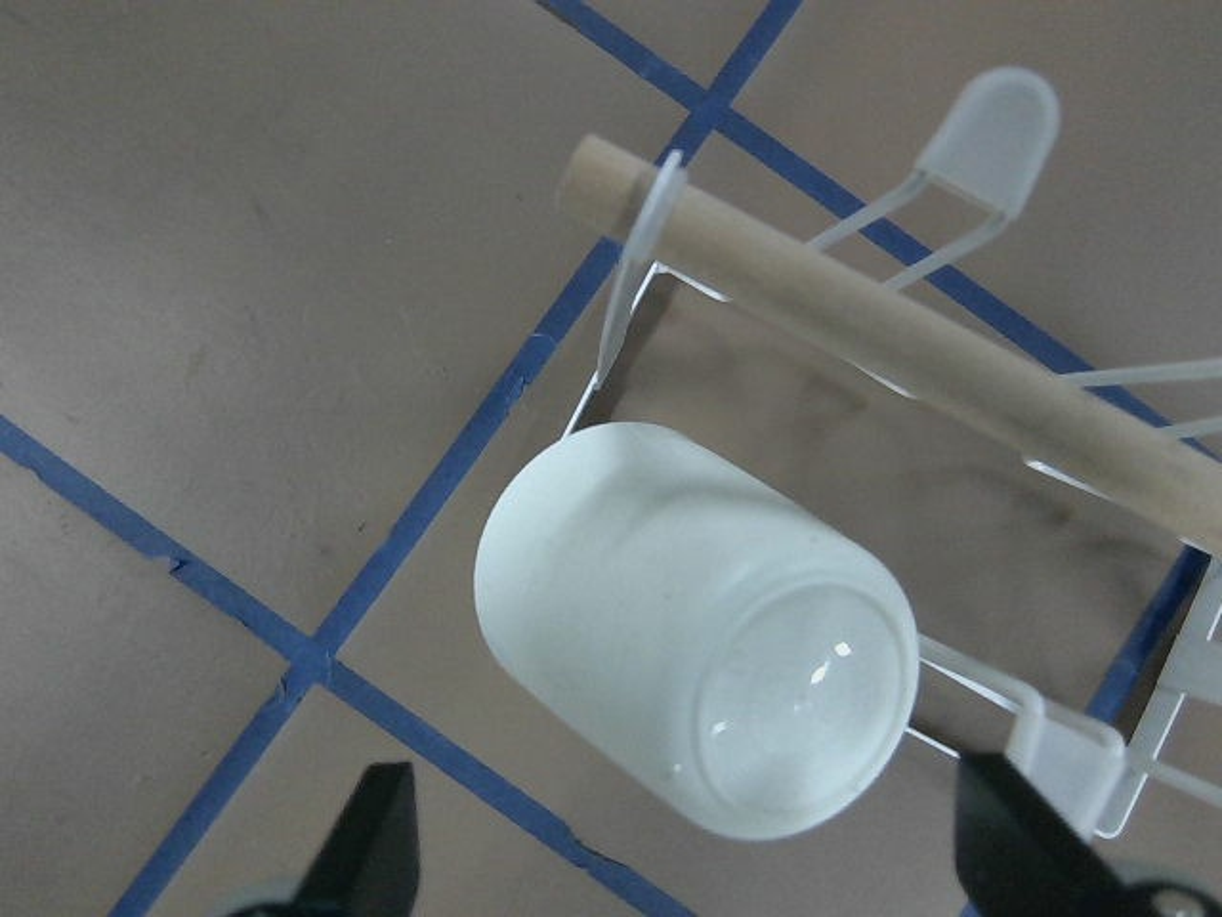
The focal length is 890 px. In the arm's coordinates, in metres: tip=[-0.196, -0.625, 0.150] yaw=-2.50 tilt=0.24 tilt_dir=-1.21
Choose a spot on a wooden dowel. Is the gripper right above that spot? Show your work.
Wooden dowel: at (778, 281)
Going straight down, the gripper lands at: (681, 780)
Gap right in the picture ≈ 0.016 m
Gap up in the picture ≈ 0.084 m
Picture right, in the arm's axes = (cos(yaw), sin(yaw)) = (cos(-2.50), sin(-2.50)) = (-0.801, -0.598)
Picture up, in the arm's axes = (-sin(yaw), cos(yaw)) = (0.598, -0.801)
Move = gap right · picture right + gap up · picture up = 0.016 · (-0.801, -0.598) + 0.084 · (0.598, -0.801) = (0.037, -0.077) m
New position = tip + move = (-0.196, -0.625) + (0.037, -0.077) = (-0.159, -0.702) m
Distance to move = √(0.037² + (-0.077)²) = 0.085 m
Lined up (within 0.02 m)? 0.085 ≥ 0.02, so no
